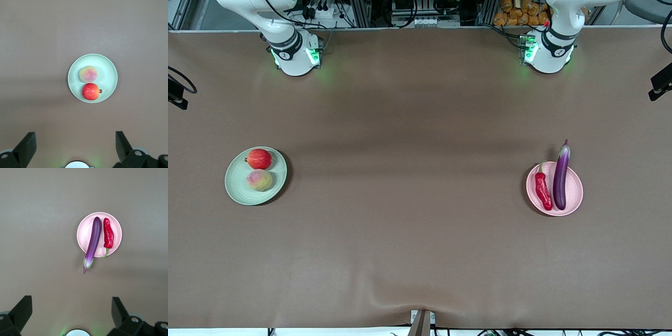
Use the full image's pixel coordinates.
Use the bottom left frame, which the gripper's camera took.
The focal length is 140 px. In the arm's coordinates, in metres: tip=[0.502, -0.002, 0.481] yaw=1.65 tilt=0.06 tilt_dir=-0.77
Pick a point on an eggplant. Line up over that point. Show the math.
Eggplant: pixel (93, 239)
Spot straight below the gripper: (83, 253)
Error right in the picture ≈ 0.046 m
Error up in the picture ≈ 0.065 m
Picture right, in the arm's axes = (cos(yaw), sin(yaw)) = (cos(1.65), sin(1.65)) = (-0.079, 0.997)
Picture up, in the arm's axes = (-sin(yaw), cos(yaw)) = (-0.997, -0.079)
Move = error right × picture right + error up × picture up = 0.046 × (-0.079, 0.997) + 0.065 × (-0.997, -0.079) = (-0.068, 0.041) m
New position = tip + move = (0.502, -0.002) + (-0.068, 0.041) = (0.434, 0.039) m
Length of the move = √((-0.068)² + 0.041²) = 0.079 m
Already lined up (within 0.02 m)? 0.079 ≥ 0.02, so no
